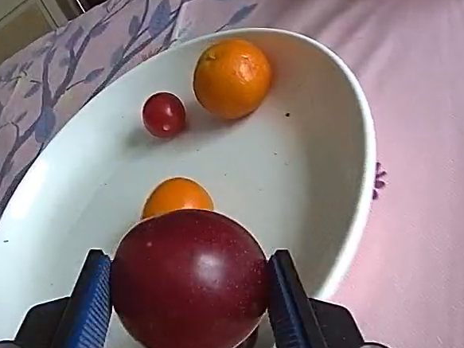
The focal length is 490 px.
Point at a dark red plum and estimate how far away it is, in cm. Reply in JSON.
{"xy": [193, 283], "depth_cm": 10.5}
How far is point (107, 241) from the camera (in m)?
0.291
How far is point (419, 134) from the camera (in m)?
0.216
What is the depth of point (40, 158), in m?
0.349
